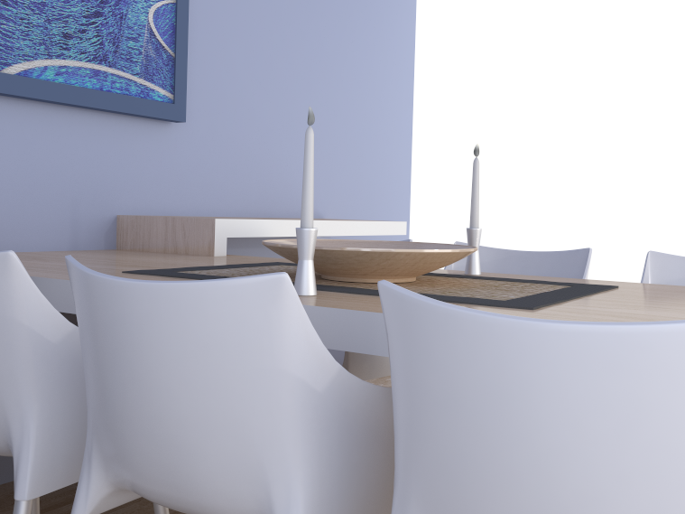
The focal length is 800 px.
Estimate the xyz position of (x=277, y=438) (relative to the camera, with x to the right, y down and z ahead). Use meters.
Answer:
(-0.09, 0.24, 1.09)

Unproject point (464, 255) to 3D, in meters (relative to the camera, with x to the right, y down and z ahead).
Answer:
(0.26, 0.00, 1.73)

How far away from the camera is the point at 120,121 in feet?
9.31

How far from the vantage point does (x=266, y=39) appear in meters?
3.49

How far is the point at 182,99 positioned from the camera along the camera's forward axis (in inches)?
118

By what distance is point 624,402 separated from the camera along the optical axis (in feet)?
2.54

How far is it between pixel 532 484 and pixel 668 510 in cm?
13

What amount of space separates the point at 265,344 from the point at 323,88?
2.95m

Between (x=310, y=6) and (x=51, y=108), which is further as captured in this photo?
(x=310, y=6)

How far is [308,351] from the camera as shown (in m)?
1.09

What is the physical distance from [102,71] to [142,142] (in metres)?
0.33

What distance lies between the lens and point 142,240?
2.79 meters

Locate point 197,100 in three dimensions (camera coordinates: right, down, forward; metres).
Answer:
(-0.57, -0.62, 3.15)

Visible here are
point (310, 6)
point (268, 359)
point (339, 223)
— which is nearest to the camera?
point (268, 359)

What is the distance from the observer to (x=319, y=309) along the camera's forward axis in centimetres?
131

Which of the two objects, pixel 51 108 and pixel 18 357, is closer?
pixel 18 357

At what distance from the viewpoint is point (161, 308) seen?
3.59ft

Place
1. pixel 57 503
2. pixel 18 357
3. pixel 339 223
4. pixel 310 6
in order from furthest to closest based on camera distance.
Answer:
pixel 310 6
pixel 339 223
pixel 57 503
pixel 18 357

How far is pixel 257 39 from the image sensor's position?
11.3 feet

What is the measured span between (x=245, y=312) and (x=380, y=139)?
3381 millimetres

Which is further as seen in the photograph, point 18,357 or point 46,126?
point 46,126

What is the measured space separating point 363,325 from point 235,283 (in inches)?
11.2

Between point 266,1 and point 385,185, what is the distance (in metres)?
1.32
